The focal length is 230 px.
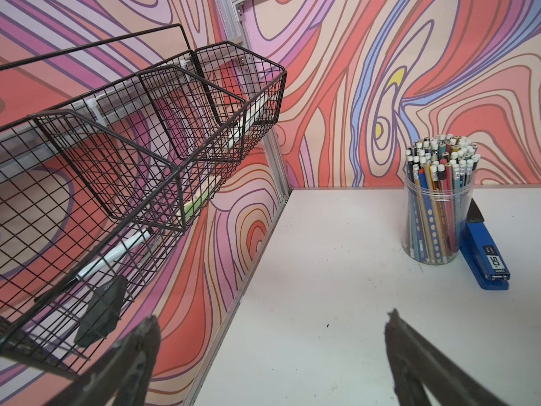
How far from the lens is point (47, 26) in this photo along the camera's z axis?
0.714 feet

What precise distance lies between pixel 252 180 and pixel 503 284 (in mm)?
480

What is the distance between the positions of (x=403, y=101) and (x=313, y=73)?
199 millimetres

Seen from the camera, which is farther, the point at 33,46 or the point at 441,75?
the point at 441,75

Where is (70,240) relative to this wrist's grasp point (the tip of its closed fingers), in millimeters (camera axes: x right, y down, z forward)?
(-207, -13, 139)

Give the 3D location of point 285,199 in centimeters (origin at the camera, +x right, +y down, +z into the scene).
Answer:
(4.7, -1.0, 69.3)

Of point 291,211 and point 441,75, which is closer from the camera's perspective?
point 441,75

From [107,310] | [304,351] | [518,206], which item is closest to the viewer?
[107,310]

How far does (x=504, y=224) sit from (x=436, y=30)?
34.4cm

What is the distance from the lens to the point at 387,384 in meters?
0.298

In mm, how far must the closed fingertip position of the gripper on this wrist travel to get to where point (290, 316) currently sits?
337

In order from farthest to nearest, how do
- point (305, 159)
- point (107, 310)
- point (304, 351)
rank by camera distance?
1. point (305, 159)
2. point (304, 351)
3. point (107, 310)

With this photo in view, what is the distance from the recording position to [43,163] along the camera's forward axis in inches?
8.25

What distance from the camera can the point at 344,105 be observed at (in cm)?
52.0

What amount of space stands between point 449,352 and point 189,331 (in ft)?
1.284

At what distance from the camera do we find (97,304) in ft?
0.551

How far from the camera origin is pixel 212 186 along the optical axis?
0.876 feet

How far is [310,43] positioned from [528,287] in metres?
0.531

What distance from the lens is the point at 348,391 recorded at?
304 millimetres

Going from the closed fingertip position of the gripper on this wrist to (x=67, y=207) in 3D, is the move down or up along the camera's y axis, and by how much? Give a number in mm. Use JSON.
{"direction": "up", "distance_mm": 45}

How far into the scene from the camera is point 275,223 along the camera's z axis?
0.610 meters

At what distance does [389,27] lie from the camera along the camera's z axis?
1.365 feet

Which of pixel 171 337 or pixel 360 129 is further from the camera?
pixel 360 129

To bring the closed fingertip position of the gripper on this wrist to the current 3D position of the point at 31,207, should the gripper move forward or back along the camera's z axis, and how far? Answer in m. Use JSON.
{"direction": "forward", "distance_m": 0.110}

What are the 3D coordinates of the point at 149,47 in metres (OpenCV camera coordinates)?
(-0.168, -0.202, 0.310)

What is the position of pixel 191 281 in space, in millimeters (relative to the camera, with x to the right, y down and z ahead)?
(-140, 130, 404)

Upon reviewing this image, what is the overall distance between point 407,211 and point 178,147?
37.9 cm
